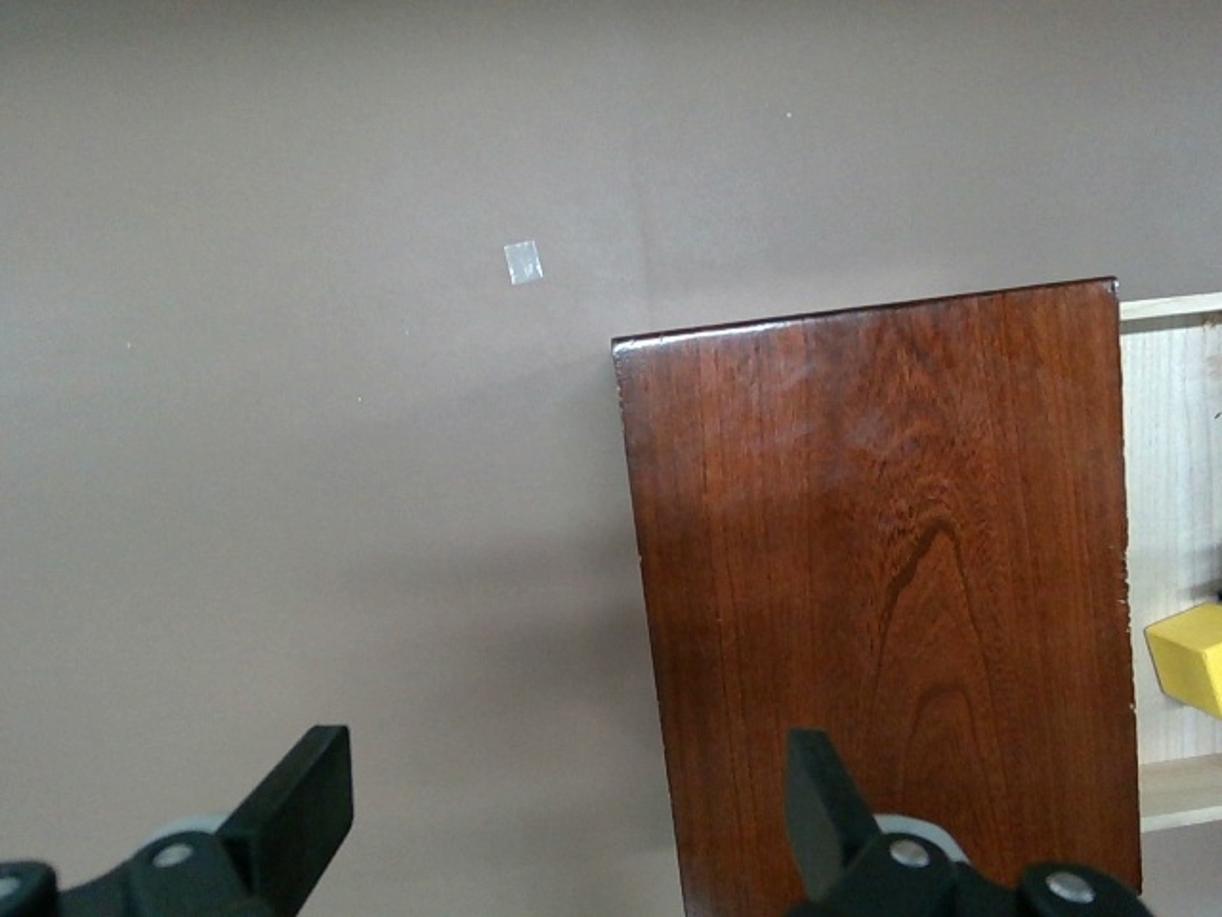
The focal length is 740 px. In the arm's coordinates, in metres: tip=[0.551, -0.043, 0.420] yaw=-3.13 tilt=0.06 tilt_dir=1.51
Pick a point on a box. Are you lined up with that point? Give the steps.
Box: pixel (877, 574)
Spot straight below the gripper: (606, 466)
Offset right in the image ~ 0.144 m
Offset up in the image ~ -0.029 m
Image right, in the arm's axes = (cos(yaw), sin(yaw)) = (cos(-3.13), sin(-3.13)) = (-1.000, -0.012)
Image up, in the arm's axes = (-sin(yaw), cos(yaw)) = (0.012, -1.000)
Move = offset right * image right + offset up * image up = 0.144 * (-1.000, -0.012) + (-0.029) * (0.012, -1.000) = (-0.144, 0.027) m
Goal = tip + move = (0.551, -0.043) + (-0.144, 0.027) = (0.407, -0.016) m
Length of the move = sqrt((-0.144)**2 + 0.027**2) = 0.147 m
Lined up (within 0.02 m)? 0.147 >= 0.02, so no
